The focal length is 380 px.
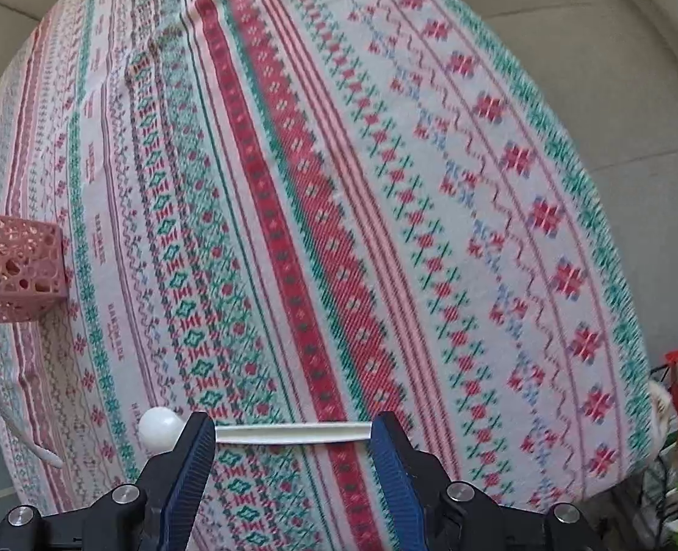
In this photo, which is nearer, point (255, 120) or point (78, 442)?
point (255, 120)

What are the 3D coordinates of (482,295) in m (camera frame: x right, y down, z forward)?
(0.063, 0.007, 0.156)

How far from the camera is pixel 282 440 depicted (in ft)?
0.573

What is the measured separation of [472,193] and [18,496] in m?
0.544

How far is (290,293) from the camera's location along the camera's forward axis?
183 millimetres

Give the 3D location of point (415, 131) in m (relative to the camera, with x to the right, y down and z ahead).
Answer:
(0.038, -0.070, 0.170)

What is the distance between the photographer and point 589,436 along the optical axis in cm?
13.1

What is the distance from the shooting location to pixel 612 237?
0.139 metres

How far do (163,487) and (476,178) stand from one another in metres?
0.166

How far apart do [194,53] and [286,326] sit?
0.206 metres

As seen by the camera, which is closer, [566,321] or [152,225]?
[566,321]

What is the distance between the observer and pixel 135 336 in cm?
21.4

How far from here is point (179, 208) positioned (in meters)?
0.211

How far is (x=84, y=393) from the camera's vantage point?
229mm

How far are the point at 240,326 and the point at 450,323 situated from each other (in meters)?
0.106

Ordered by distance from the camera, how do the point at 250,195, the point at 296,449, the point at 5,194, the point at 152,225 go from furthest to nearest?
the point at 5,194, the point at 152,225, the point at 250,195, the point at 296,449

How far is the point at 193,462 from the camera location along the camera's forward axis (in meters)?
0.084

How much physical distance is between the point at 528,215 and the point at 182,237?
18.4 cm

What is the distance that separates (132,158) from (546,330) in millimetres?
272

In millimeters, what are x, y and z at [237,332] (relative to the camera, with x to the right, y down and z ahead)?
(-54, 30, 192)

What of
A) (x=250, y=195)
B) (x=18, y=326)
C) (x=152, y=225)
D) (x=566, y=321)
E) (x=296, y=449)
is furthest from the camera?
(x=18, y=326)

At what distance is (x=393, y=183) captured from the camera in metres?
0.172

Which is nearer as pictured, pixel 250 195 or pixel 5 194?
pixel 250 195
